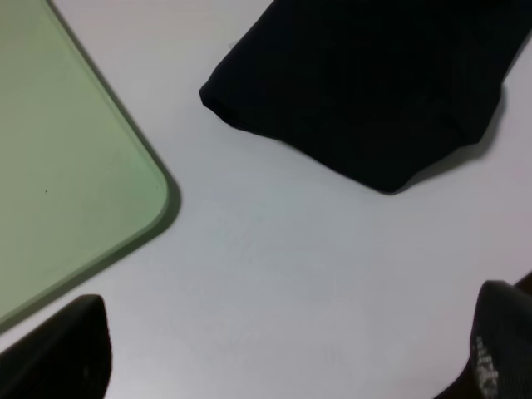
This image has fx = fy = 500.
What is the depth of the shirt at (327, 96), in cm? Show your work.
True span ≈ 23.3 cm
Edge pixels: (200, 96), (499, 96)
Span in pixels = 499 - 200 = 299 px
Depth = focal length × true span / span in pixels = 500 × 23.3 / 299 = 39.0 cm
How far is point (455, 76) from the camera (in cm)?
39.4
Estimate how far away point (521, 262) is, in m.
0.346
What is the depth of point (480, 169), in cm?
38.3
